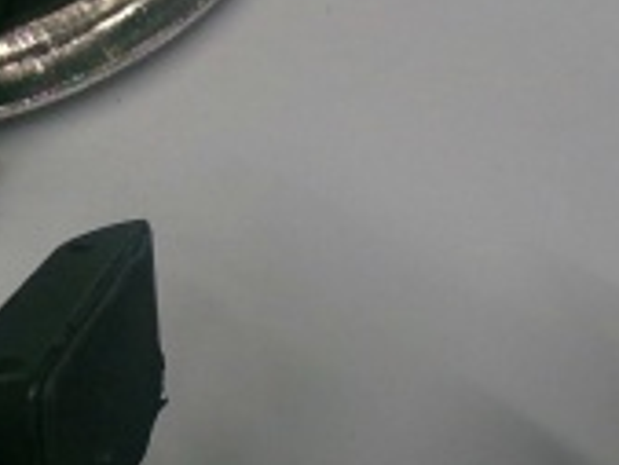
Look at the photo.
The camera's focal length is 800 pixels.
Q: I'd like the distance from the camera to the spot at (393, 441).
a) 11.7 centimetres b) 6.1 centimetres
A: a) 11.7 centimetres
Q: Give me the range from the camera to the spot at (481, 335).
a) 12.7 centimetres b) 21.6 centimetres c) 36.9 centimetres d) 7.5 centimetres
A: a) 12.7 centimetres
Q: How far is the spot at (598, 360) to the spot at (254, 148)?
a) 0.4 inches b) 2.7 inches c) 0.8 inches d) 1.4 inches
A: b) 2.7 inches
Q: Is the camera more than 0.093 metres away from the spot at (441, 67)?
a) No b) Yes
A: b) Yes
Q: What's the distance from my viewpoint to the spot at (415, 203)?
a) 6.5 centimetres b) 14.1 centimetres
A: b) 14.1 centimetres
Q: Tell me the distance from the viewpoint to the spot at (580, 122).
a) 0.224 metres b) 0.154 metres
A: b) 0.154 metres
